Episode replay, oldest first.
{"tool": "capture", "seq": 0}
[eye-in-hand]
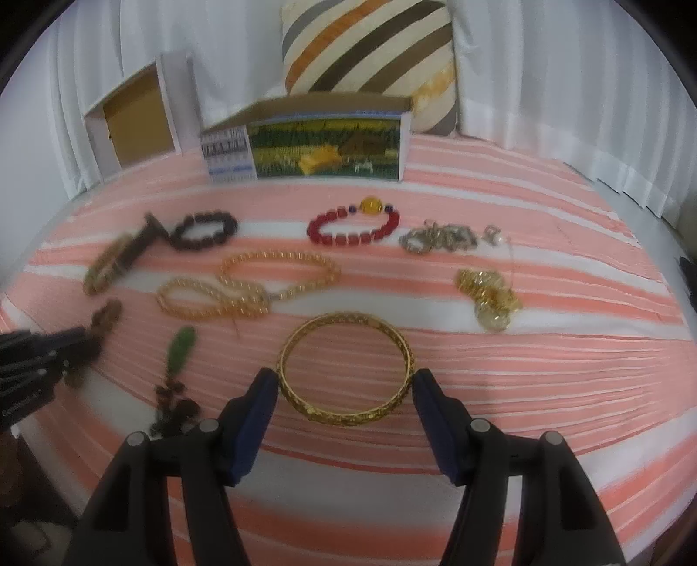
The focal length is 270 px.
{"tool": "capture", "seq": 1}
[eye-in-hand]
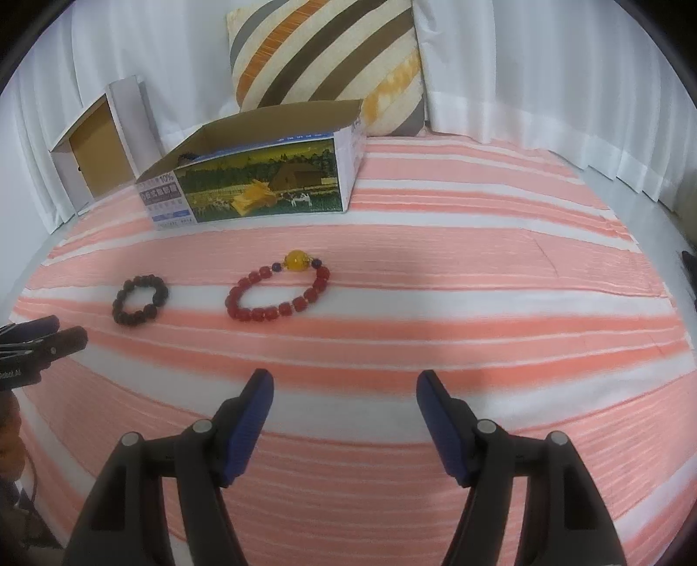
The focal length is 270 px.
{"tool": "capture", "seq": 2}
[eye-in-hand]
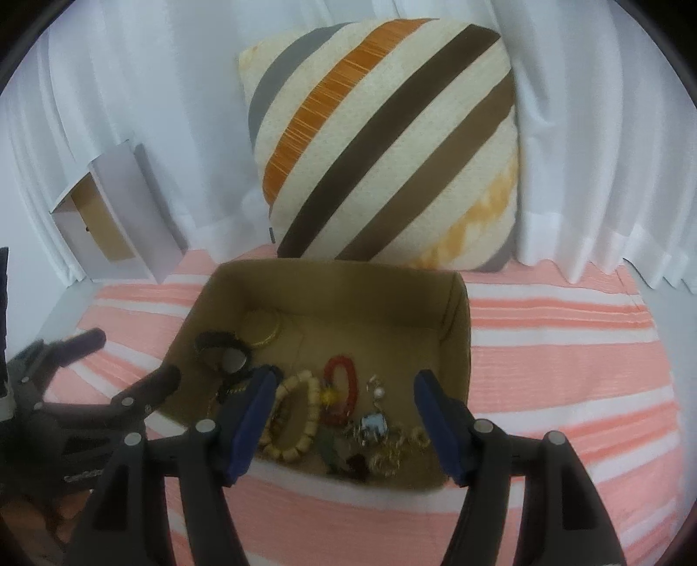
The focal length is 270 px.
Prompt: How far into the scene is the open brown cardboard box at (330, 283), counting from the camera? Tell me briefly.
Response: Maybe 29.0 centimetres.

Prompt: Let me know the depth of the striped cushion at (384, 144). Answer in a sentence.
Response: It's about 26.8 centimetres away.

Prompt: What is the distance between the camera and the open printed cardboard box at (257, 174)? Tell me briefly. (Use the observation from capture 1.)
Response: Somewhere near 22.7 centimetres.

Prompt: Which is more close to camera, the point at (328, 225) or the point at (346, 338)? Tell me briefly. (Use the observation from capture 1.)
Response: Should be the point at (346, 338).

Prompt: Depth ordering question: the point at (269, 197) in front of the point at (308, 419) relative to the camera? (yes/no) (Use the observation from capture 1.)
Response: no

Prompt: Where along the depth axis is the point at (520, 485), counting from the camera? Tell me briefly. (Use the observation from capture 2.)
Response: Estimated at 16.7 centimetres.

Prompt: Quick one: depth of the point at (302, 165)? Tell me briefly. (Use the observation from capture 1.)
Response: Approximately 21.7 centimetres.

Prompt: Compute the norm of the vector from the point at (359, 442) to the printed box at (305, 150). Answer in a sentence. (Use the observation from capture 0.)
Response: It comes to 29.4 centimetres.

